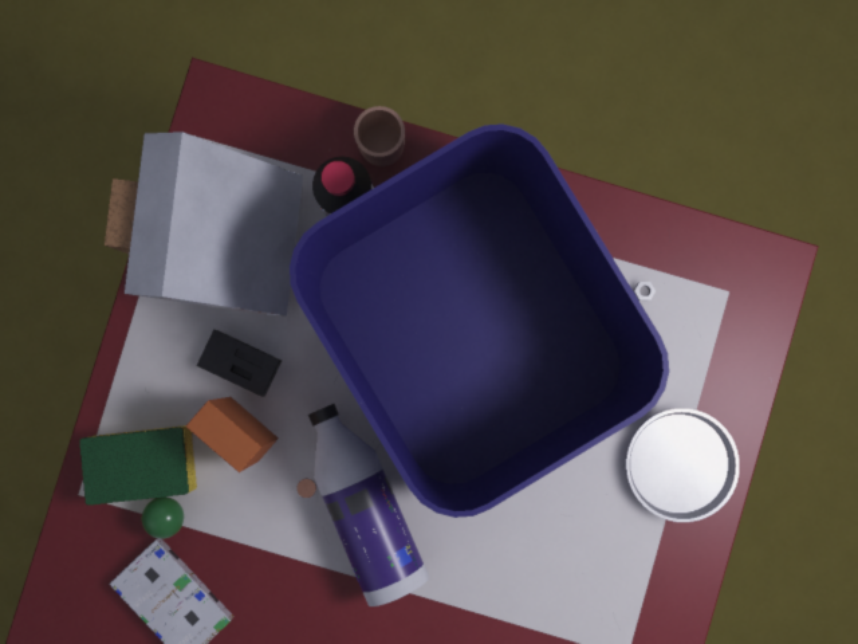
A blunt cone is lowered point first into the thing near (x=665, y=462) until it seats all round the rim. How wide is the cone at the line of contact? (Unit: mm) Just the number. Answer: 112
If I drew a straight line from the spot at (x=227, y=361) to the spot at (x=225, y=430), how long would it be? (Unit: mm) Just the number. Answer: 111
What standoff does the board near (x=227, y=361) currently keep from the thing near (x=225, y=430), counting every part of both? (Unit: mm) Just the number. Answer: 16
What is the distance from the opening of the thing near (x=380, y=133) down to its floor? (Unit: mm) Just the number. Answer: 51
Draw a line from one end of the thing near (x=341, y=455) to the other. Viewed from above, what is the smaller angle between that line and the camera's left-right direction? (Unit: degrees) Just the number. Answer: 66
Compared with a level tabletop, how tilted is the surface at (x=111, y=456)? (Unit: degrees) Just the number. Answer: 0
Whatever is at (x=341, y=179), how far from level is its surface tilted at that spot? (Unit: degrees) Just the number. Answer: 0
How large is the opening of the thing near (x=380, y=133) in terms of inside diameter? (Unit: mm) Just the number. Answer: 44
